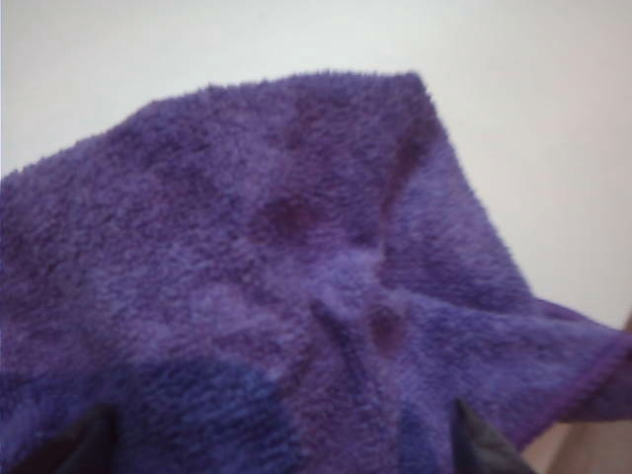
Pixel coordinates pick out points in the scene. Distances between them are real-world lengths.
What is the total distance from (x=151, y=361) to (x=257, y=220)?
0.131 ft

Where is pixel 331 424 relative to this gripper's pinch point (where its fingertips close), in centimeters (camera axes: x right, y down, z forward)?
(1.1, 0.5, 0.9)

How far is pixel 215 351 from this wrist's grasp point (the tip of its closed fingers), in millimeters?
20

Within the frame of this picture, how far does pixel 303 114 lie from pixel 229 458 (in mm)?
88

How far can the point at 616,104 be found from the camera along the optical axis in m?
0.22

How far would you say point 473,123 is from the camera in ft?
0.65

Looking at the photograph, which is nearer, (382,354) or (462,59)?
(382,354)

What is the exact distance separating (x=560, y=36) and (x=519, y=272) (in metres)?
0.16

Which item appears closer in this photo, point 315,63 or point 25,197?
point 25,197

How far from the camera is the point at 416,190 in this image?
14.8cm

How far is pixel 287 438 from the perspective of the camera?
96 mm

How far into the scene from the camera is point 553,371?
0.12 m

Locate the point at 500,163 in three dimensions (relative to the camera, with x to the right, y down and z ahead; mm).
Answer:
(75, -32, 192)

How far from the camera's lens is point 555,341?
0.12 meters

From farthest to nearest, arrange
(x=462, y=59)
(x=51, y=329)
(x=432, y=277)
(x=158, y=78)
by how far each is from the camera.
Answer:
(x=462, y=59) > (x=158, y=78) > (x=432, y=277) > (x=51, y=329)

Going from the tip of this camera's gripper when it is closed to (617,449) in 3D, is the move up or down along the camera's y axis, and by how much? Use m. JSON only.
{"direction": "down", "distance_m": 0.030}

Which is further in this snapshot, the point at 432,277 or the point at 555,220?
the point at 555,220

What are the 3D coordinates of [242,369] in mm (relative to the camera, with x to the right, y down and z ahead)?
(-17, 28, 96)

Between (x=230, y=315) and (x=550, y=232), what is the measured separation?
0.14 metres

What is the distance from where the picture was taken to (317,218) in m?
0.12

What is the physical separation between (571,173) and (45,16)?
0.23 metres

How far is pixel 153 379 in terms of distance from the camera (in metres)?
0.09

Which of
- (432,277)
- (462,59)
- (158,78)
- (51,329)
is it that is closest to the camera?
(51,329)

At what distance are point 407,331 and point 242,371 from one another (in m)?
0.05

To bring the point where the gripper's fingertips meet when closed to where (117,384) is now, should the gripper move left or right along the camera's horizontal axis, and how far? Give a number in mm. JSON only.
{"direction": "left", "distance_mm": 36}

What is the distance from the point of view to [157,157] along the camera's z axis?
0.12 meters

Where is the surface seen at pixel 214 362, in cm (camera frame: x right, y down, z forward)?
(-2.3, 2.7, 9.5)
